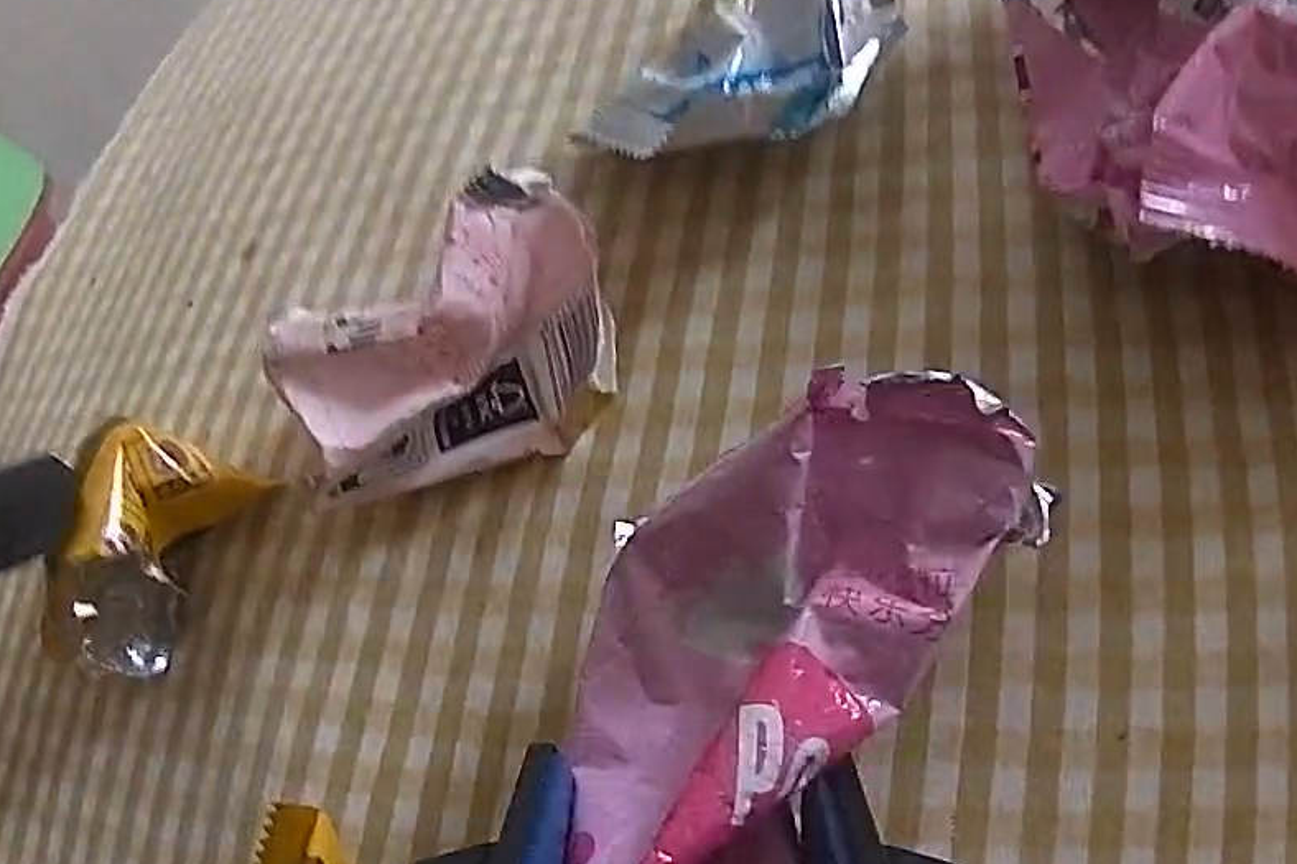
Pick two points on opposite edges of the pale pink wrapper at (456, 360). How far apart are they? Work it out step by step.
Physical span: about 6.3 cm
Endpoints: (321, 460), (598, 256)
Span in pixels = sqrt((598 - 321)^2 + (460 - 256)^2) = 344 px
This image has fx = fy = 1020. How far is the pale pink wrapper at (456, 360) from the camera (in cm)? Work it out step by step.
Distance = focal length * physical span / span in pixels = 1020 * 6.3 / 344 = 18.7 cm
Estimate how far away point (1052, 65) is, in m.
0.177
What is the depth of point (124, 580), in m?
0.182
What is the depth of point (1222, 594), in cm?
14.2
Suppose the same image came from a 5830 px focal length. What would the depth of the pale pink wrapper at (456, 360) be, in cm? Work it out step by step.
Distance = focal length * physical span / span in pixels = 5830 * 6.3 / 344 = 106.8 cm
